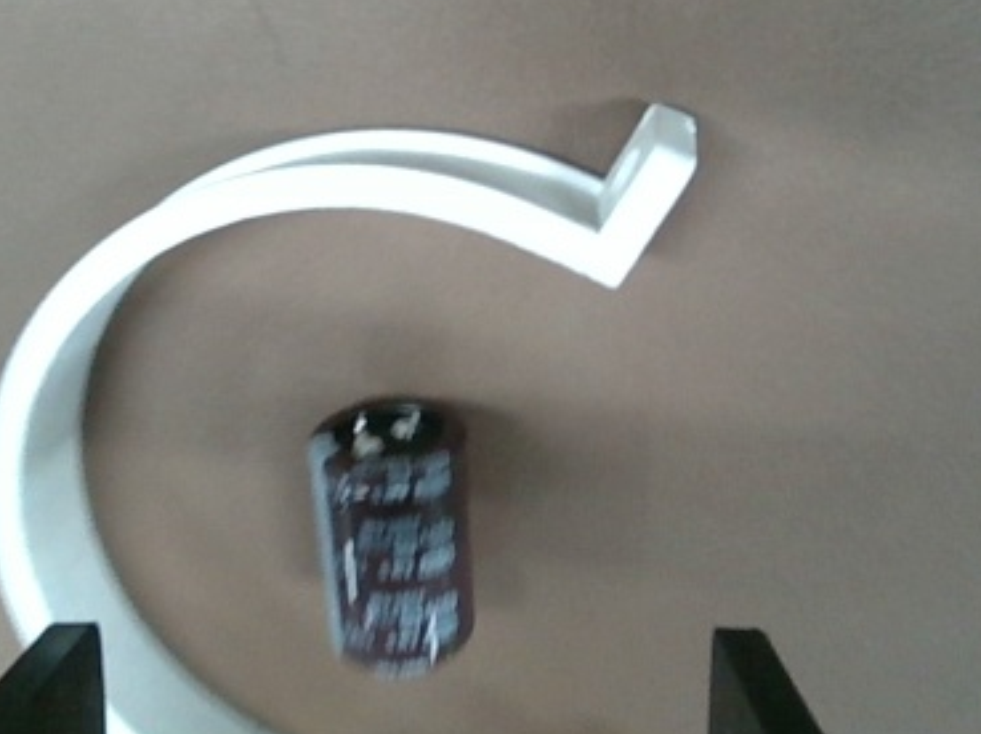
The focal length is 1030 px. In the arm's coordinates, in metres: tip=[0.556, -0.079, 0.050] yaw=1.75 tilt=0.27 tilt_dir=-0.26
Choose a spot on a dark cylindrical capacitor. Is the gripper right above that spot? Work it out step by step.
Dark cylindrical capacitor: at (389, 480)
Spot straight below the gripper: (434, 572)
Gap right in the image ≈ -0.008 m
Gap up in the image ≈ 0.020 m
Image right, in the arm's axes = (cos(yaw), sin(yaw)) = (cos(1.75), sin(1.75)) = (-0.178, 0.984)
Image up, in the arm's axes = (-sin(yaw), cos(yaw)) = (-0.984, -0.178)
Move = gap right × image right + gap up × image up = -0.008 × (-0.178, 0.984) + 0.020 × (-0.984, -0.178) = (-0.018, -0.011) m
Target = tip + move = (0.556, -0.079) + (-0.018, -0.011) = (0.538, -0.090) m
Distance to move = √((-0.018)² + (-0.011)²) = 0.021 m
Lined up (within 0.02 m)? 0.021 ≥ 0.02, so no
